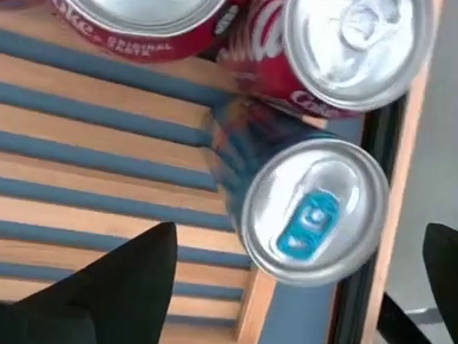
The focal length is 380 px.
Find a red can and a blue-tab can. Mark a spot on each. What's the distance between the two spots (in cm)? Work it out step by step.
Red can: at (152, 8), depth: about 10.4 cm
Blue-tab can: at (302, 183), depth: about 12.3 cm
Gap across the image: about 6.4 cm
Depth gap = 12.3 - 10.4 = 1.9 cm
Distance = sqrt(gap across the image^2 + depth gap^2) = sqrt(6.4^2 + 1.9^2) = 6.7 cm
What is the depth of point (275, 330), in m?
0.30
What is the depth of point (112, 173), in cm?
23.3
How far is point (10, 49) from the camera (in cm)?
20.1
